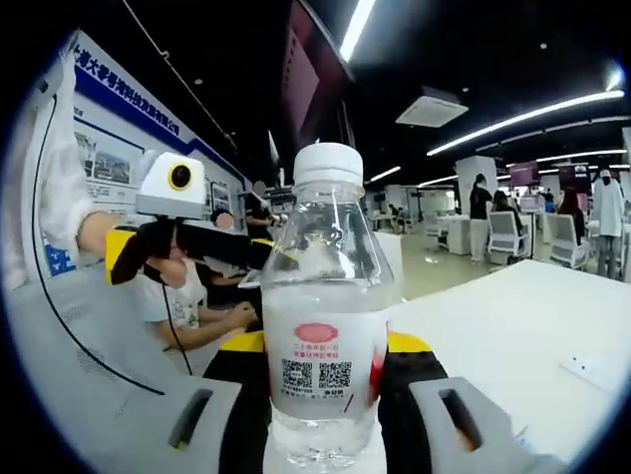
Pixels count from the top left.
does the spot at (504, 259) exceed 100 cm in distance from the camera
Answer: Yes.
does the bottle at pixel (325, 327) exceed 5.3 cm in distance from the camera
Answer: Yes.
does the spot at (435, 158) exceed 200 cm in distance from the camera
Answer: Yes.
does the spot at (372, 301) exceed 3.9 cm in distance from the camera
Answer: Yes.
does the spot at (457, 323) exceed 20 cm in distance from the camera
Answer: Yes.
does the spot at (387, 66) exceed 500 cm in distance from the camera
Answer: No.
